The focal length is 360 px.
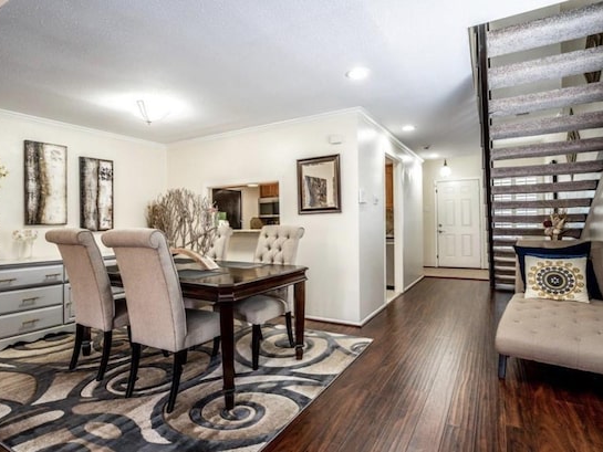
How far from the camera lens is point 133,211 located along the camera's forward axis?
4825 mm

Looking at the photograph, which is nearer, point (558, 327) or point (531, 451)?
point (531, 451)

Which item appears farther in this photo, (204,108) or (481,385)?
(204,108)

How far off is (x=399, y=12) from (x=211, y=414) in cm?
253

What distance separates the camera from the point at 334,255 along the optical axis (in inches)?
155

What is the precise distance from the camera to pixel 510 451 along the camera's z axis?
169 cm

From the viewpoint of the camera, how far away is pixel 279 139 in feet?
14.0

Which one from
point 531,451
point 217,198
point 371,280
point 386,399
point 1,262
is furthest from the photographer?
point 217,198

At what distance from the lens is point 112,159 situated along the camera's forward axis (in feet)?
15.0

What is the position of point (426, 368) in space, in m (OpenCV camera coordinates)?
(0.93, 1.07, 2.69)

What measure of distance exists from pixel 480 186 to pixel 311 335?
223 inches

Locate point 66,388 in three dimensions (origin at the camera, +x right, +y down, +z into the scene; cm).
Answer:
(-155, 108, 232)

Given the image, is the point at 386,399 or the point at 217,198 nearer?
the point at 386,399

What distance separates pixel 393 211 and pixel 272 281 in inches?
147

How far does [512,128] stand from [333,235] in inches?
78.9

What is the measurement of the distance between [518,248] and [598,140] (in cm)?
120

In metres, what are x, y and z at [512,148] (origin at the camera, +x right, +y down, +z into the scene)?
(2.14, -0.79, 3.65)

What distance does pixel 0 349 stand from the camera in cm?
305

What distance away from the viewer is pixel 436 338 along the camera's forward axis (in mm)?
3383

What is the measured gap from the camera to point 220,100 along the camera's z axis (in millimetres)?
3406

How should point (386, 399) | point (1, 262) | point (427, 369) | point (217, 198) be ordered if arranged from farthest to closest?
point (217, 198)
point (1, 262)
point (427, 369)
point (386, 399)

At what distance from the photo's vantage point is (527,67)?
105 inches

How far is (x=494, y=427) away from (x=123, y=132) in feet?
15.7
